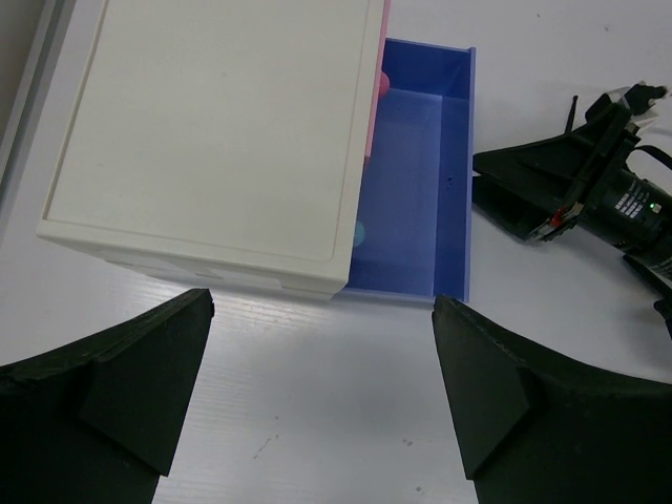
* **the white box @ (210, 126) compared to the blue drawer @ (455, 180), nearer:** the white box
* **point (147, 385) compared to point (482, 133), nearer:** point (147, 385)
* **point (12, 330) camera depth:** 35.5 centimeters
* **point (362, 311) observed depth:** 38.4 centimeters
* **point (17, 330) camera distance:** 35.5 centimeters
* **point (85, 55) z distance from camera:** 40.8 centimeters
* **depth of point (397, 284):** 39.0 centimeters
